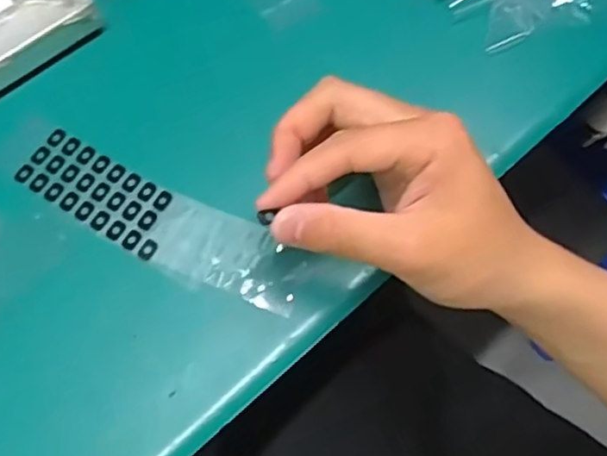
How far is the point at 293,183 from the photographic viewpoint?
277mm

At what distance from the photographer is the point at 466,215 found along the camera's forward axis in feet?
0.908

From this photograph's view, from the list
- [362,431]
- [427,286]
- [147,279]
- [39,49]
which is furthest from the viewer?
[362,431]

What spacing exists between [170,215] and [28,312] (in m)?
0.085

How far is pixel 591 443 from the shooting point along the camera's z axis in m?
0.488

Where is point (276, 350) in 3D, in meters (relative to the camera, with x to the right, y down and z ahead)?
(-0.014, 0.061, 0.326)

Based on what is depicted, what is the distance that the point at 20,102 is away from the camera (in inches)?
14.65

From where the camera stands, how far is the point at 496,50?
0.387 m

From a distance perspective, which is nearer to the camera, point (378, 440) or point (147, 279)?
point (147, 279)

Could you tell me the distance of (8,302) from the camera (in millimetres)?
327

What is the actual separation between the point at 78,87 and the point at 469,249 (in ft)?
0.801

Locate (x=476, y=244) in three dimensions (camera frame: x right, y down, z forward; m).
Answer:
(0.075, 0.007, 0.280)

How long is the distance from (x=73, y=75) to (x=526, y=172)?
1.973 feet

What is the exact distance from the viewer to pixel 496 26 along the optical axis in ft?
1.296

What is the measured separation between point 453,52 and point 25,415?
307 millimetres

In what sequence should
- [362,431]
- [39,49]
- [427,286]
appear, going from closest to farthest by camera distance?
[427,286]
[39,49]
[362,431]

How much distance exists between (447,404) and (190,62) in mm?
284

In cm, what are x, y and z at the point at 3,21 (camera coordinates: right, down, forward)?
(-17.1, -11.7, 36.8)

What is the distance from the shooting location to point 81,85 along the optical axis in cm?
38.0

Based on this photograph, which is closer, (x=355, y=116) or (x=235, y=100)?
(x=355, y=116)

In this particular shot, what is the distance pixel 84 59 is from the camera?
1.262 ft

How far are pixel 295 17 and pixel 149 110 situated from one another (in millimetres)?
107
